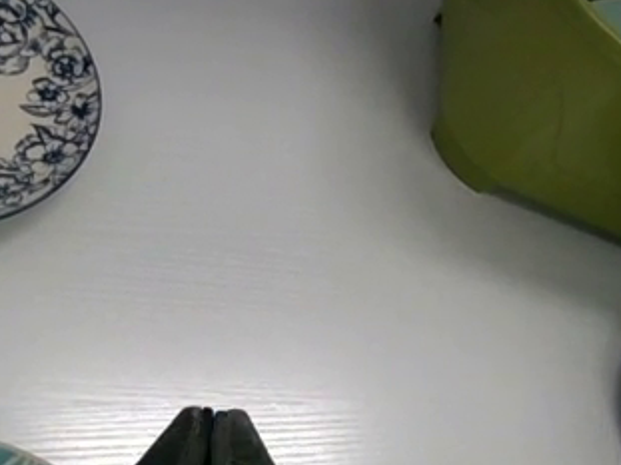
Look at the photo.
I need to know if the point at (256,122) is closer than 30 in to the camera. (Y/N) Y
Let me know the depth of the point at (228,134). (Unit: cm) The point at (228,134) sits about 53.7 cm away.
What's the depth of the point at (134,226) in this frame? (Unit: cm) It's about 46.5 cm away.
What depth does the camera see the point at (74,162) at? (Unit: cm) I'd say 44.4 cm.
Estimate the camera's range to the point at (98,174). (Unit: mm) Around 473 mm.
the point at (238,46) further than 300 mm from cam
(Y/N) Y
